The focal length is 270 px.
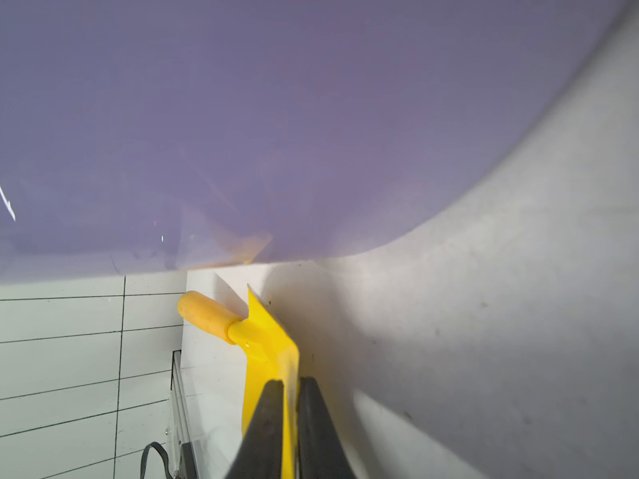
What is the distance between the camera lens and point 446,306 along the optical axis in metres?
0.068

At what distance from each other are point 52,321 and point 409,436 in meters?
0.541

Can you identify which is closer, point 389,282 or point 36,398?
point 389,282

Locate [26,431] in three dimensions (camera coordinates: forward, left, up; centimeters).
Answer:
(36.7, 45.8, -28.0)

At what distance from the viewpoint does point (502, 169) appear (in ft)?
0.196

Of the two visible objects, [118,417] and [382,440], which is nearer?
[382,440]

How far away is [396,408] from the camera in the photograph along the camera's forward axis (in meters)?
0.079

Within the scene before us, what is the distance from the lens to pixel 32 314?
36.1 cm

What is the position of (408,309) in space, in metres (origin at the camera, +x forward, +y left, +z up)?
(0.077, -0.024, -0.018)

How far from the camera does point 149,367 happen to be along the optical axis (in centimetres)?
46.6

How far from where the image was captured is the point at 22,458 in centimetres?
36.6

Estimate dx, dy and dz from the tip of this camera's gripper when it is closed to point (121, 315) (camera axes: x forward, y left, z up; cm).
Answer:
(33.8, 33.7, -7.4)

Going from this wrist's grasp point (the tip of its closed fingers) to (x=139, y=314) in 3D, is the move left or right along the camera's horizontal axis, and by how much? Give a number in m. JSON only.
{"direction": "left", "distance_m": 0.314}

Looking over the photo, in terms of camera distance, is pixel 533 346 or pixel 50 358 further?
pixel 50 358

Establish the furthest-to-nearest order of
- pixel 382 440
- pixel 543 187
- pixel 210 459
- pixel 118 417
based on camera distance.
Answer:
1. pixel 118 417
2. pixel 210 459
3. pixel 382 440
4. pixel 543 187

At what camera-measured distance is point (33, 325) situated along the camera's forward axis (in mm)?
362

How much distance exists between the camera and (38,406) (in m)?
0.374

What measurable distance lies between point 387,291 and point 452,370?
0.97 inches

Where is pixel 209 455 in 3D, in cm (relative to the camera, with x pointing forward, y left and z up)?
(23.6, 10.2, -18.5)

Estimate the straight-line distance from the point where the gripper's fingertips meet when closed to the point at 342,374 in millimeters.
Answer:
19

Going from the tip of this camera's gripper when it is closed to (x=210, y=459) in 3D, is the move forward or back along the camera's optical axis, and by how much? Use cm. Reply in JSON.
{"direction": "forward", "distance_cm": 13.7}

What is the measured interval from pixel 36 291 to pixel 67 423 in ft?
0.701

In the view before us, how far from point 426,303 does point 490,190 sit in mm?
29

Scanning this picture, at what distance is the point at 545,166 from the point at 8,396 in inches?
24.97

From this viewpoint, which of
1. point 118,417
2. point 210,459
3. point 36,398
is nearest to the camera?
point 210,459

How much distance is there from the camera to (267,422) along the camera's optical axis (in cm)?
7.1
